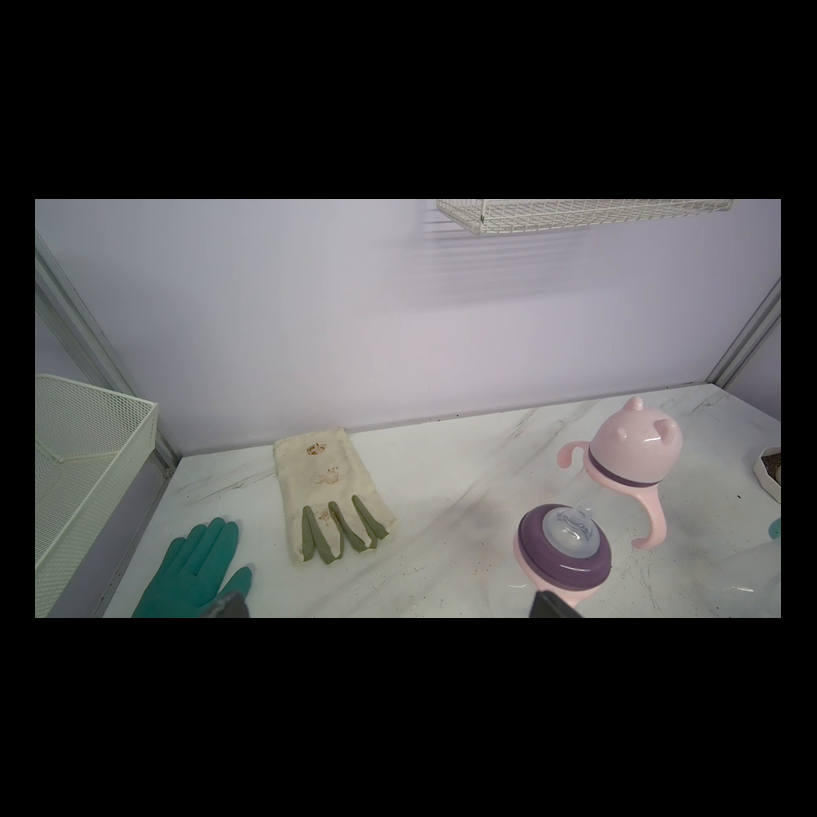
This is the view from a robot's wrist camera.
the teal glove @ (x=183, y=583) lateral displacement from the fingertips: 24.7 centimetres left
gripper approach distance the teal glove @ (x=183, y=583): 16.9 centimetres
